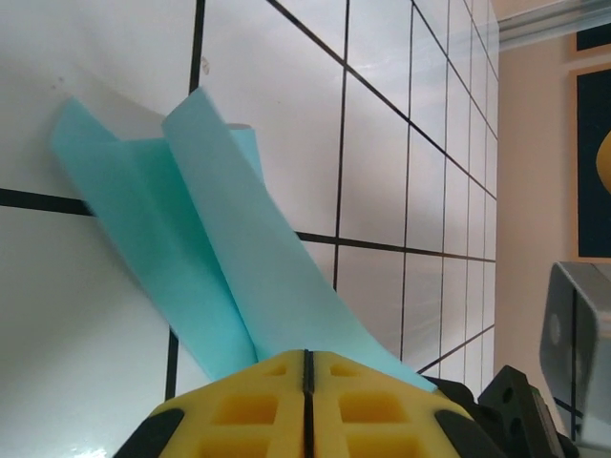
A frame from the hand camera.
Teleop check: in the wrist view, should I jog up or down to line up with the light-blue paper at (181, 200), and how far? 2.7 cm up.
left or right of the jaws: the light-blue paper Left.
What's the range from the camera to the light-blue paper? Approximately 12.2 cm.
